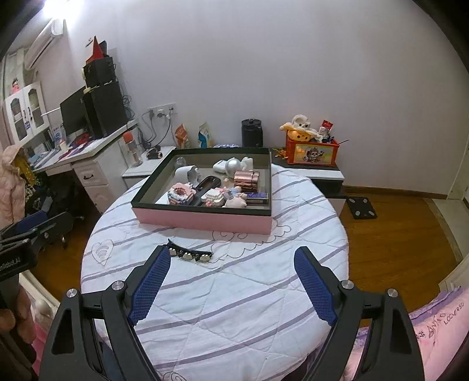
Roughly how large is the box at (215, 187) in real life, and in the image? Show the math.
Real size: about 29.4 cm
Edge pixels: (143, 184), (271, 191)
Apparent size = sqrt((271 - 143)^2 + (191 - 184)^2) = 128 px
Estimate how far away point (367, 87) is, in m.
0.803
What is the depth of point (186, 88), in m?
1.037
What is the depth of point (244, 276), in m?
0.259
